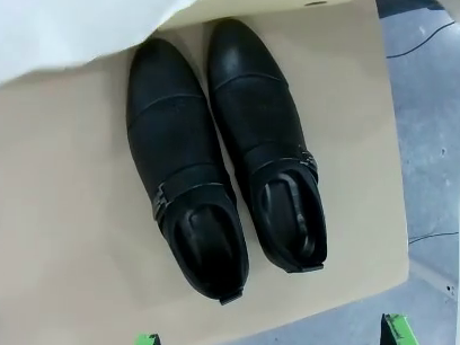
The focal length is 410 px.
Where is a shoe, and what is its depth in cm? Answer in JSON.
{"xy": [173, 133], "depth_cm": 37.5}
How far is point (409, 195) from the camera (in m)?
1.589
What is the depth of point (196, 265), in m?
0.380
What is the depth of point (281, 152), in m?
0.375
